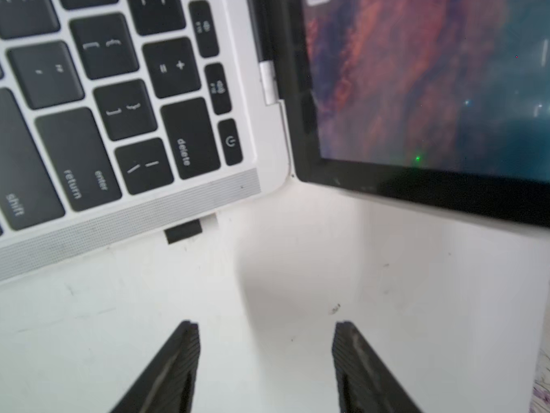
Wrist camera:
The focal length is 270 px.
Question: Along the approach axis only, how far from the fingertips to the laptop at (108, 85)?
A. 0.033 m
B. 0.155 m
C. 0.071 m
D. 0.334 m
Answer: A

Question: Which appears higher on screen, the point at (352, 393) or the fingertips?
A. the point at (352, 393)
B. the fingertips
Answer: B

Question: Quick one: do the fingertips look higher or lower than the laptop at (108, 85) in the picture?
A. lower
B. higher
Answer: A

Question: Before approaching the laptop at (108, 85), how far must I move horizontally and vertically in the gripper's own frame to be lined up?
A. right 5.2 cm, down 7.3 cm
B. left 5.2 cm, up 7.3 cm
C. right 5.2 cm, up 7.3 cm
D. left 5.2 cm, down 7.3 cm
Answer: B

